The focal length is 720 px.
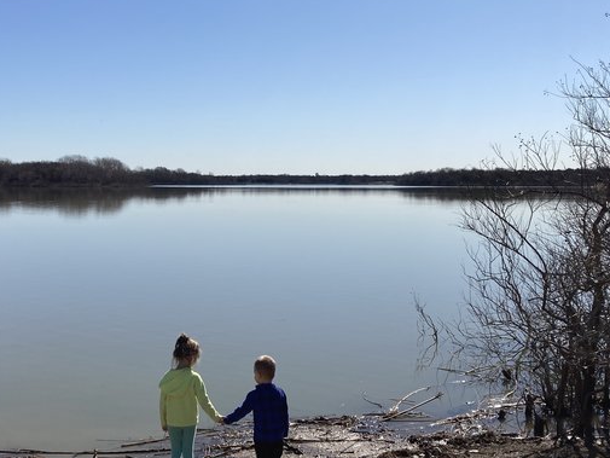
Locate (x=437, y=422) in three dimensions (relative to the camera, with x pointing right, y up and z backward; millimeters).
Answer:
(2080, -3052, -11880)

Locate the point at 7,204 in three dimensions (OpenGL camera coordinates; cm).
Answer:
(-2757, 221, -6508)

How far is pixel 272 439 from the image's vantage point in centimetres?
683

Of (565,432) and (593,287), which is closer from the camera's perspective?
(593,287)

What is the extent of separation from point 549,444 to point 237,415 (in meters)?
4.72

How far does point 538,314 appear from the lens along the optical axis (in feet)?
34.4

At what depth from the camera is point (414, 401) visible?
1297cm

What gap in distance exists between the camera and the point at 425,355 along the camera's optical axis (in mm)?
15875

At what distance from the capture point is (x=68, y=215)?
172ft

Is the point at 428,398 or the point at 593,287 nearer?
the point at 593,287

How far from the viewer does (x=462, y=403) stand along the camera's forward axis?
1314 centimetres

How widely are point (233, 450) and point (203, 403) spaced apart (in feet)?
11.7

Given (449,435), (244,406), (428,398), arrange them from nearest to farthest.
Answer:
(244,406)
(449,435)
(428,398)

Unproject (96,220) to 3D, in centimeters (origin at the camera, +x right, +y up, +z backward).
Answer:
(-1430, 57, -4854)

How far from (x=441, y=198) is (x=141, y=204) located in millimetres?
33137

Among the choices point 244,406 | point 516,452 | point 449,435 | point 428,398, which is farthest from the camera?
point 428,398

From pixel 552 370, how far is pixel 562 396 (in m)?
1.25

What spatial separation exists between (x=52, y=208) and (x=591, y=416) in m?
57.1

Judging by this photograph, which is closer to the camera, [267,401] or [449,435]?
[267,401]

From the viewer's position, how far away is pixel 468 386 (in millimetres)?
14077

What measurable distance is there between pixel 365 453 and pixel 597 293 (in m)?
3.74

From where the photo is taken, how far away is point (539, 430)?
1052 centimetres

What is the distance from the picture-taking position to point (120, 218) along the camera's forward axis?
168ft
